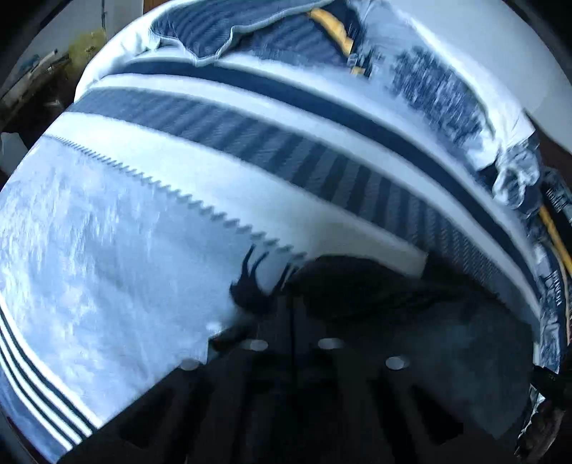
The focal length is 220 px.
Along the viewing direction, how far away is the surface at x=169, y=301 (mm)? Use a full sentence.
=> Looking through the camera, the surface at x=169, y=301 is about 147 mm away.
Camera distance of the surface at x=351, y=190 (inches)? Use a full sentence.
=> From where the picture was taken, the surface at x=351, y=190 is about 9.6 in away.
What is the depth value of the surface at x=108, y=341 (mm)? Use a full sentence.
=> The z-distance from the camera to the surface at x=108, y=341 is 118 mm.
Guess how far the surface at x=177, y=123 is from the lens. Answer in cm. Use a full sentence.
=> The z-distance from the camera to the surface at x=177, y=123 is 22.8 cm.
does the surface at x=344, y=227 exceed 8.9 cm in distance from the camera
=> Yep
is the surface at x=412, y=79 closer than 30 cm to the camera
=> Nope
